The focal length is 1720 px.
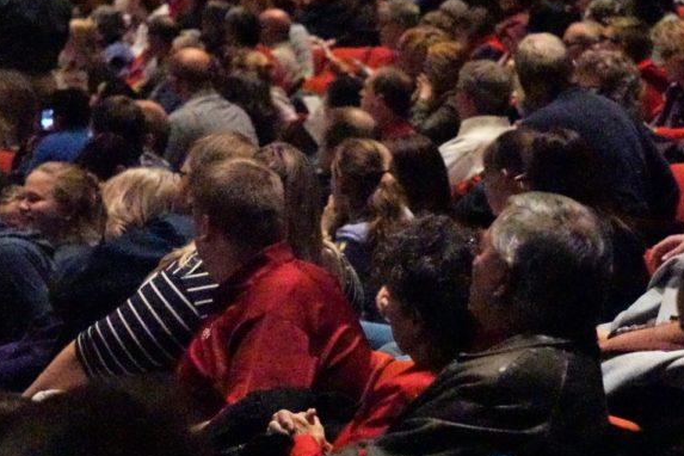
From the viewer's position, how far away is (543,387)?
9.39 ft

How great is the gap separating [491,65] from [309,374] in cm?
298

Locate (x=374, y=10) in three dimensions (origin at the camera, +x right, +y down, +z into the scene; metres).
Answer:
(0.20, -1.37, 10.83)

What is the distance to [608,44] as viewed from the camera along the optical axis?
6.75 m

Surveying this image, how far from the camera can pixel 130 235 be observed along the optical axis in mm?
4494

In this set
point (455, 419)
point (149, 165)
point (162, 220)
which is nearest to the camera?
point (455, 419)

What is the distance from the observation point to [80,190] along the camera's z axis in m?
5.06

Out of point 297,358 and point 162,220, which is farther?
point 162,220

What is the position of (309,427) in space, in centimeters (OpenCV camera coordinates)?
(-6, 38, 326)

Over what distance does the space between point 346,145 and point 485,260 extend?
7.16 feet

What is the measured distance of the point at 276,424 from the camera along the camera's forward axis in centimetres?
324

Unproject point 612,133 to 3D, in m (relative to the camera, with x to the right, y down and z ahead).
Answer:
(0.83, -0.29, 5.23)

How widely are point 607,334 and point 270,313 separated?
718 millimetres

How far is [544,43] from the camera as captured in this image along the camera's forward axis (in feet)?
18.8

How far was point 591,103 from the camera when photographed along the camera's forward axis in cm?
536

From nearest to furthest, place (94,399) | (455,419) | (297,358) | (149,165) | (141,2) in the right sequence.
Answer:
(94,399)
(455,419)
(297,358)
(149,165)
(141,2)

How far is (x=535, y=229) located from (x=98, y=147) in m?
3.12

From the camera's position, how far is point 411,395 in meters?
3.24

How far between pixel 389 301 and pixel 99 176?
2.73 meters

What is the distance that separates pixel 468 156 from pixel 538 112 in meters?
0.69

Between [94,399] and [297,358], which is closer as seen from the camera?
[94,399]

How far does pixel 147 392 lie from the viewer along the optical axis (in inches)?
60.3

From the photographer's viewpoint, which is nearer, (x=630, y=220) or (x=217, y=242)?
(x=217, y=242)
